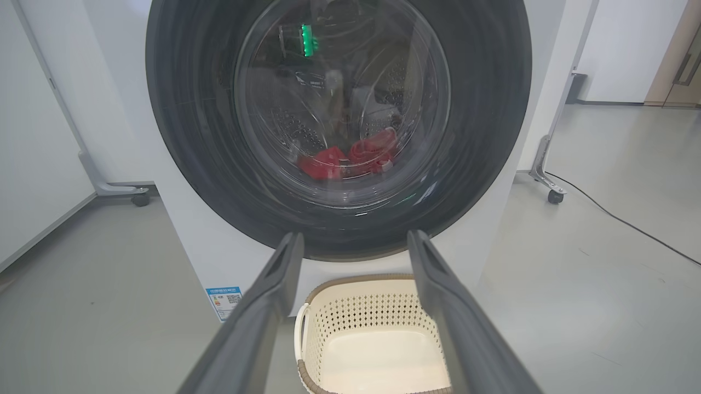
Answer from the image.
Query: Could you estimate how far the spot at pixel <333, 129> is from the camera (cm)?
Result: around 44.2 centimeters
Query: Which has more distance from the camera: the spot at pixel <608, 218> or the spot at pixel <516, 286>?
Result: the spot at pixel <608, 218>
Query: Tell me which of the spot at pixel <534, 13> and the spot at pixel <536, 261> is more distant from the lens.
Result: the spot at pixel <536, 261>
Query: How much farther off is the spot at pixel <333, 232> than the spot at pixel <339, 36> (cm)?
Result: around 5.9 centimeters
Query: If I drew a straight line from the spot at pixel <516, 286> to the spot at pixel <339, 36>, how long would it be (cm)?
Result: around 67.1 centimeters
